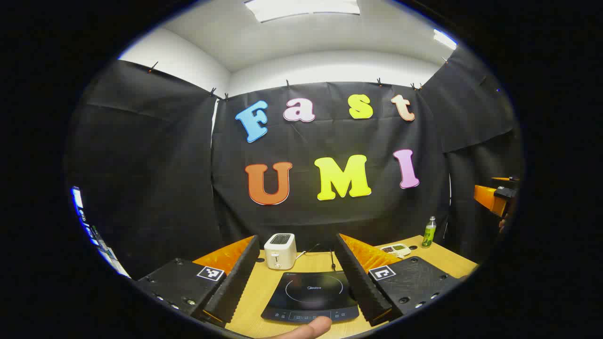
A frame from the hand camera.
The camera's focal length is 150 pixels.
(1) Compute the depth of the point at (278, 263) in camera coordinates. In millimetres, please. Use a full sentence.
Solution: Seen from the camera, the point at (278, 263) lies at a depth of 546 mm.
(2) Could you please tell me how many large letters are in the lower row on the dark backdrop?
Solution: There are three large letters in the lower row.
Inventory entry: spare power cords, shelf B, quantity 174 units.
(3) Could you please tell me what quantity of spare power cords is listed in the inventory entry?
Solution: 174 units
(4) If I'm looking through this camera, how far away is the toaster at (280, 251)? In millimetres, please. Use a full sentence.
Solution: From where the picture was taken, the toaster at (280, 251) is about 557 mm away.
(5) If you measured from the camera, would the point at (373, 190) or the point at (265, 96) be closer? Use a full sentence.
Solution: Of the point at (373, 190) and the point at (265, 96), the shallower in depth is the point at (373, 190).
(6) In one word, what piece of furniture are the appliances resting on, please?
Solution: Table
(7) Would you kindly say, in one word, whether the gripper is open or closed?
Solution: Open
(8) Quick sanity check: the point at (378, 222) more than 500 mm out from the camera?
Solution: Yes.
